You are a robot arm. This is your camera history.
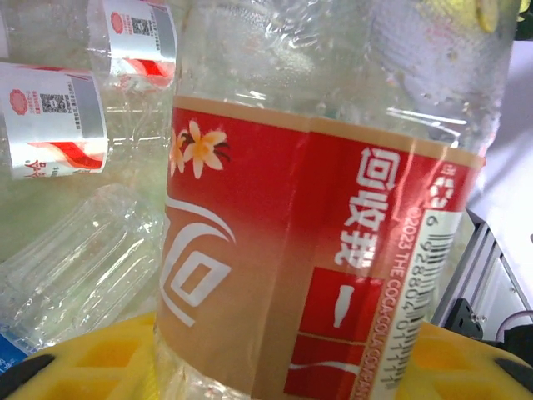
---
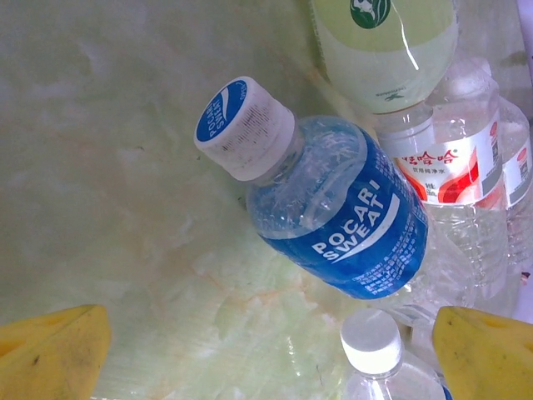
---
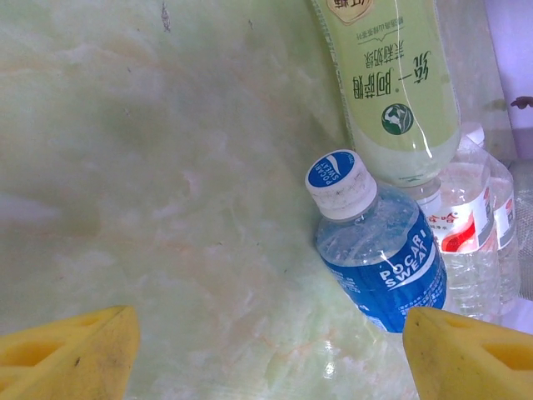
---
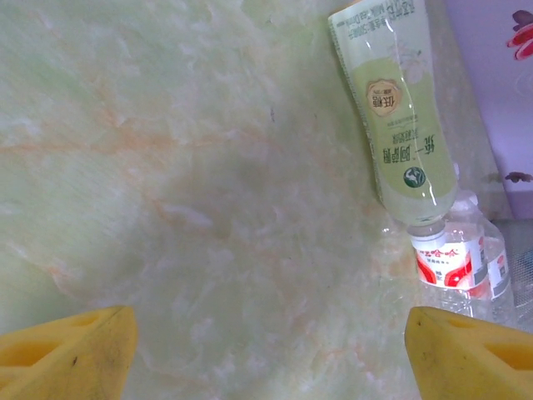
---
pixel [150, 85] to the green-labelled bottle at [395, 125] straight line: 0.17 meters
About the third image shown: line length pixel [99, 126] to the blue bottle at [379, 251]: 0.13 meters
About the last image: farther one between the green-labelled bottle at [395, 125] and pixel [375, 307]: pixel [375, 307]
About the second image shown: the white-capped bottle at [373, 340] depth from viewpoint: 0.18 meters
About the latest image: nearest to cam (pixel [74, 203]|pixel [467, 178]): pixel [74, 203]
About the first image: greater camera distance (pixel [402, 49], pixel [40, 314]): pixel [40, 314]
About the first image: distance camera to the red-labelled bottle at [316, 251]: 0.05 meters
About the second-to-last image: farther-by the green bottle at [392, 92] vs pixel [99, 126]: 0.05 meters
